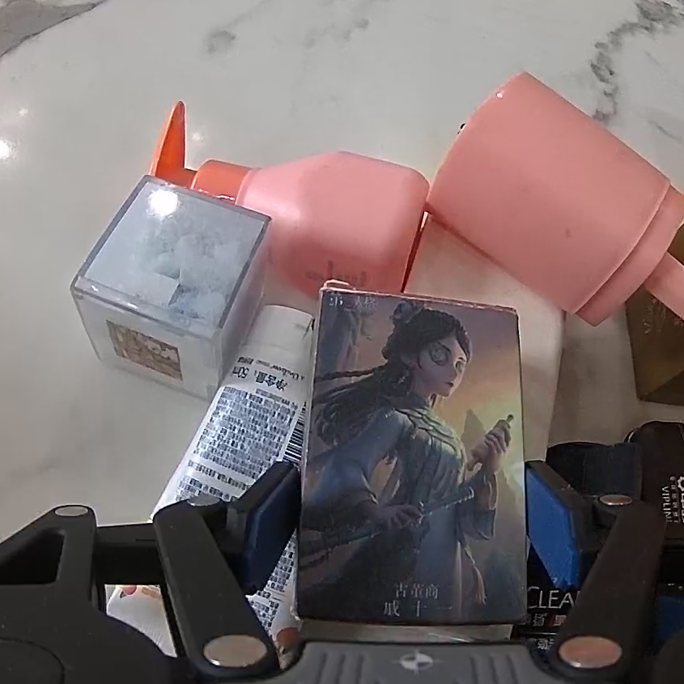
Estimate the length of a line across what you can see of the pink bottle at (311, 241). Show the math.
Physical size ≈ 4.6 cm
Opposite edges: (310, 156), (312, 293)
Size in pixels = √((312 - 310)² + (293 - 156)²) = 137 px
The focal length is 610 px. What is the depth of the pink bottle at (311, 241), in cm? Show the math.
Distance from the camera = focal length · physical size / size in pixels = 610 · 4.6 / 137 = 20.5 cm
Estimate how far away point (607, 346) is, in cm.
25.0
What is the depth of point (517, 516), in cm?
13.8
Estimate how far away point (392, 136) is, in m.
0.27
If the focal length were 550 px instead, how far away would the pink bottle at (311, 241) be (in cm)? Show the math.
Distance from the camera = focal length · physical size / size in pixels = 550 · 4.6 / 137 = 18.5 cm
